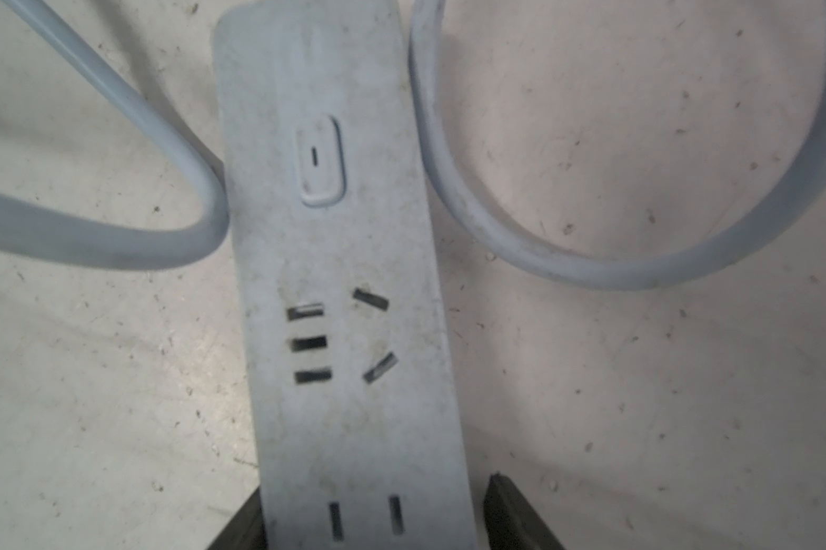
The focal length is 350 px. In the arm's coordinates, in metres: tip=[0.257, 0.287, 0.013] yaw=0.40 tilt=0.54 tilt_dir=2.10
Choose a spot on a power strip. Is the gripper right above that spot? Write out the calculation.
Power strip: at (332, 255)
Going straight down, the gripper lands at: (388, 499)
Offset right in the image ≈ -0.011 m
Offset up in the image ≈ 0.058 m
Image right, in the arm's axes = (cos(yaw), sin(yaw)) = (cos(0.40), sin(0.40)) = (0.921, 0.389)
Image up, in the arm's axes = (-sin(yaw), cos(yaw)) = (-0.389, 0.921)
Move = offset right × image right + offset up × image up = -0.011 × (0.921, 0.389) + 0.058 × (-0.389, 0.921) = (-0.033, 0.049) m
New position = tip + move = (0.257, 0.287) + (-0.033, 0.049) = (0.224, 0.336) m
Length of the move = √((-0.033)² + 0.049²) = 0.059 m
Lined up (within 0.02 m)? 0.059 ≥ 0.02, so no
